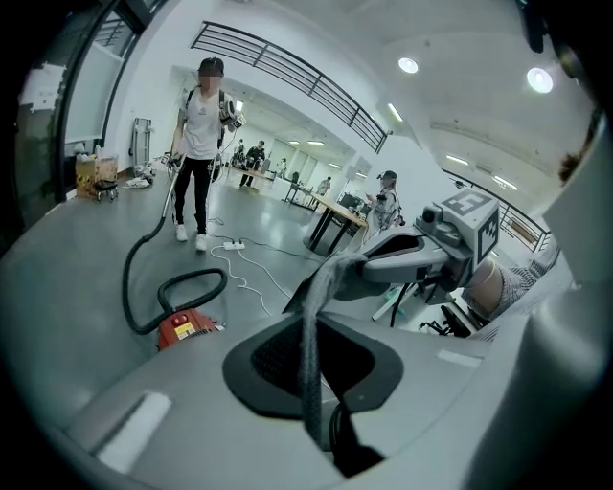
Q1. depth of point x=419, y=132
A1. 4571mm

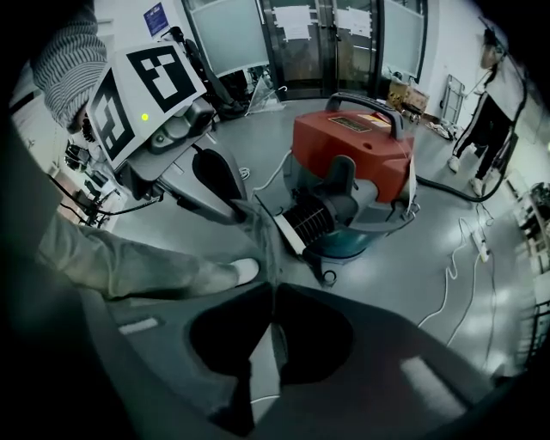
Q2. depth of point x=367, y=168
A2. 155mm

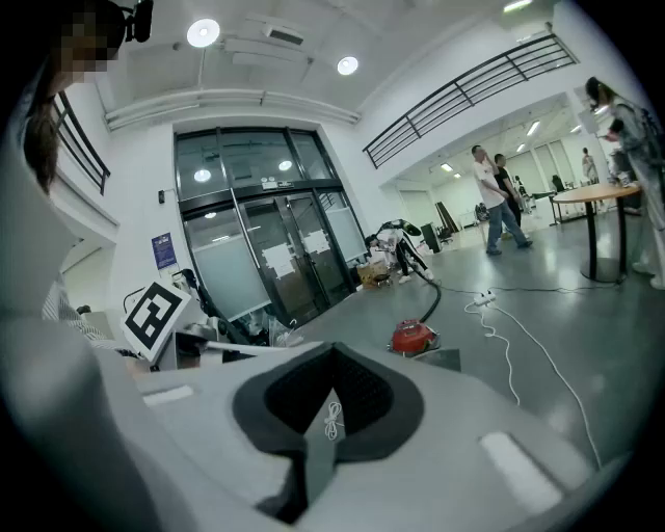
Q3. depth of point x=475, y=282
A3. 1642mm

